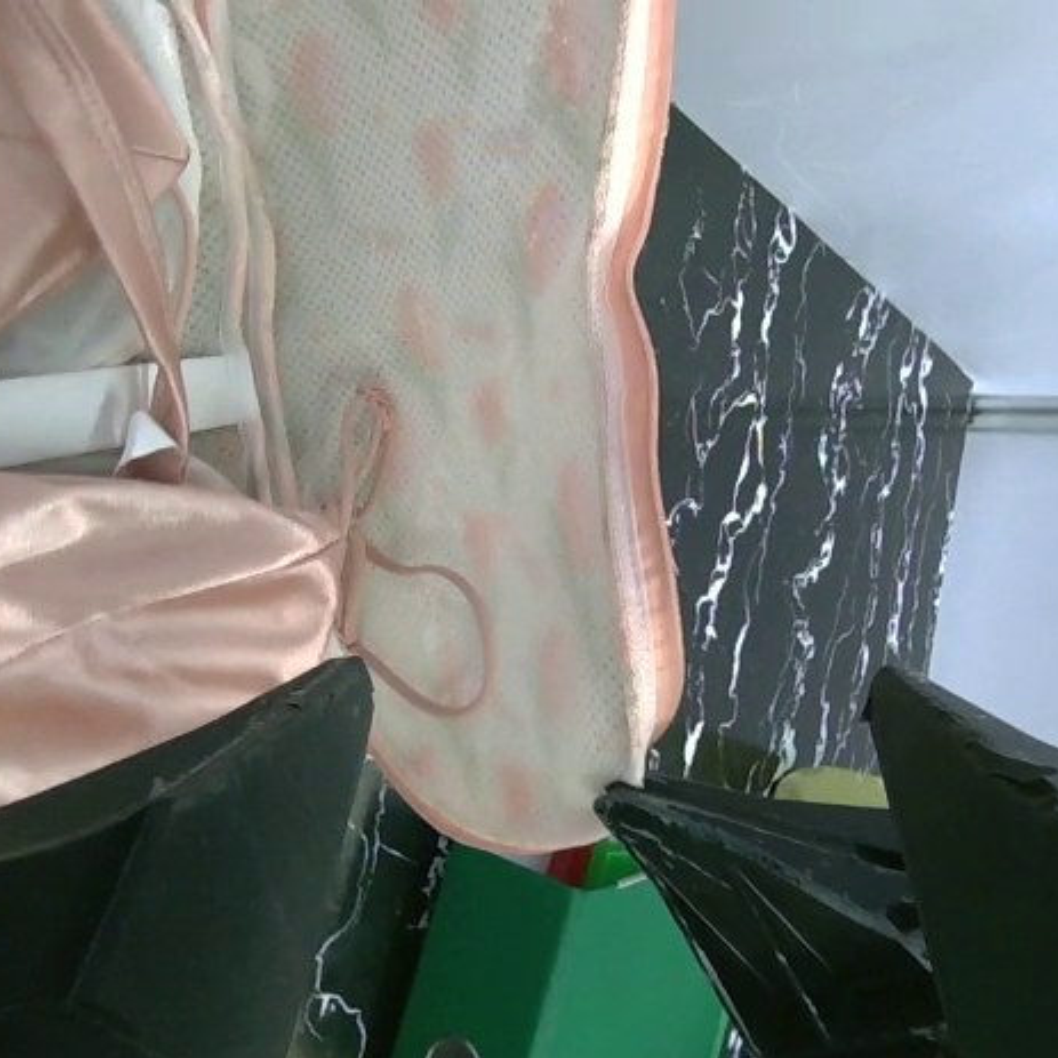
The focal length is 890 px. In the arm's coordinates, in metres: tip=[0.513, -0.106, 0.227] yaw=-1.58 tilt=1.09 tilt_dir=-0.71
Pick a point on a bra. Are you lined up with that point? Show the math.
Bra: at (81, 618)
Where the gripper would land if it went straight down: (177, 574)
Gap right in the image ≈ -0.018 m
Gap up in the image ≈ -0.013 m
Image right, in the arm's axes = (cos(yaw), sin(yaw)) = (cos(-1.58), sin(-1.58)) = (-0.009, -1.000)
Image up, in the arm's axes = (-sin(yaw), cos(yaw)) = (1.000, -0.009)
Move = gap right × image right + gap up × image up = -0.018 × (-0.009, -1.000) + (-0.013) × (1.000, -0.009) = (-0.013, 0.018) m
New position = tip + move = (0.513, -0.106) + (-0.013, 0.018) = (0.500, -0.088) m
Length of the move = √((-0.013)² + 0.018²) = 0.022 m
Lined up (within 0.02 m)? 0.022 ≥ 0.02, so no
